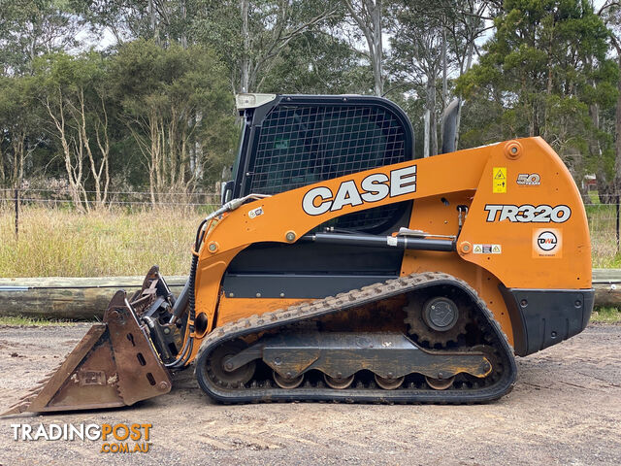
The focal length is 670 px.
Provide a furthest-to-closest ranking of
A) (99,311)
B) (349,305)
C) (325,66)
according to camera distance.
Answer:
1. (325,66)
2. (99,311)
3. (349,305)

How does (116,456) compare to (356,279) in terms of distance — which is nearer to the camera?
(116,456)

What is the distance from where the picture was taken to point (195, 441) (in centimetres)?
392

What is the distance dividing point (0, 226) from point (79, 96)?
58.6ft

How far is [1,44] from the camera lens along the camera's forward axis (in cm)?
3475

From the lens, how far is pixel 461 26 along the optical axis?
106 ft

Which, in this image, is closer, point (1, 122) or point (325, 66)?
point (1, 122)

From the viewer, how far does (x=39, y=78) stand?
26703 millimetres

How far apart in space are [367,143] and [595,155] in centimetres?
2020

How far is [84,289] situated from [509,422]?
5544 mm

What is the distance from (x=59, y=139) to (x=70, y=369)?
2625 cm

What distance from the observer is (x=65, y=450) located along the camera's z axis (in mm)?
3834

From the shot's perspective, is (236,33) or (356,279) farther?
(236,33)

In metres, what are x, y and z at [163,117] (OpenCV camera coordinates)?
(-5.77, -4.51, 26.30)

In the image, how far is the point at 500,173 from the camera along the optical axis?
4.66m

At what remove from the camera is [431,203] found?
4871mm

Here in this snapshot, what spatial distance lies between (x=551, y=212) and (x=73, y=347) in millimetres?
4727

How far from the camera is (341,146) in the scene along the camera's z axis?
4.95 meters

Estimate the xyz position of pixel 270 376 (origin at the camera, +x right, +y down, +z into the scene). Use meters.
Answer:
(-0.29, 1.04, 4.85)

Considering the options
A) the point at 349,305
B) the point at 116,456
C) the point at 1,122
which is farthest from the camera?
the point at 1,122

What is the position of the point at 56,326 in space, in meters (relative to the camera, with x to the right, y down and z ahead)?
(-2.97, 1.09, 7.83)

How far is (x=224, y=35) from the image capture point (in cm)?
2938

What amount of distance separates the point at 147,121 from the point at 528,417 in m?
24.7
